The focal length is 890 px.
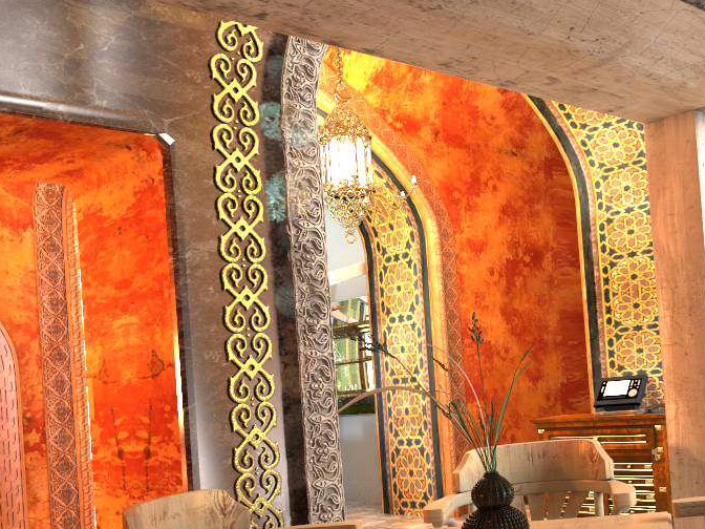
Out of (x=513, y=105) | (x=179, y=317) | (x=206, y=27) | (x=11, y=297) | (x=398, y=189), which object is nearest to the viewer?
(x=179, y=317)

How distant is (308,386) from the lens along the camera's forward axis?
466 centimetres

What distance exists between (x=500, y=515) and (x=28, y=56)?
296 cm

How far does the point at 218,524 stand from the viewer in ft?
10.1

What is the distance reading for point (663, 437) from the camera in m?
6.67

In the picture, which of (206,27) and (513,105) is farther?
(513,105)

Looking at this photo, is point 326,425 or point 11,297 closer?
point 326,425

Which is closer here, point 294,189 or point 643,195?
point 294,189

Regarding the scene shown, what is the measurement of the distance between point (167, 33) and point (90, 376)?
1874mm

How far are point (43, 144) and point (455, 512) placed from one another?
242 inches

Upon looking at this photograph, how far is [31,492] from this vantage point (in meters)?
7.07

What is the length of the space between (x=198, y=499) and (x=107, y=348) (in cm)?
215

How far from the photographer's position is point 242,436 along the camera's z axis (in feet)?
14.8

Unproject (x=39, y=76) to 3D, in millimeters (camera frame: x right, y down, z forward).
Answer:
(-1297, -778, 4251)

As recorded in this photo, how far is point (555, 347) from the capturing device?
418 inches

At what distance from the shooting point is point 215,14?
8.29 feet

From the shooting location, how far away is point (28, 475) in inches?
279

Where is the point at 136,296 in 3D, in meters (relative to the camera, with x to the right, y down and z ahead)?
(-1.04, 0.17, 4.78)

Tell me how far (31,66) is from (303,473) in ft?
7.29

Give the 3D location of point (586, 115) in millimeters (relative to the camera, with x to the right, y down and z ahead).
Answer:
(1964, -1284, 7579)

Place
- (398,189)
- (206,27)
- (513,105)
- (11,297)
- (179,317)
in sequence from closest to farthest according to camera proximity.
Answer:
(179,317) → (206,27) → (11,297) → (398,189) → (513,105)

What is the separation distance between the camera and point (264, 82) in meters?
4.90

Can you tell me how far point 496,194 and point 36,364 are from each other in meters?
5.27
